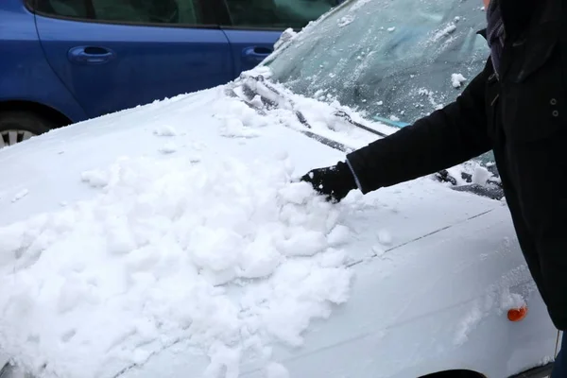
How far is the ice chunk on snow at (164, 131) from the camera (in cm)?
232.8
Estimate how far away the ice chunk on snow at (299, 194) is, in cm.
183.1
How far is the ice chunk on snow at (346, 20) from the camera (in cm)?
278.7
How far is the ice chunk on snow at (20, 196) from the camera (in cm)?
199.0
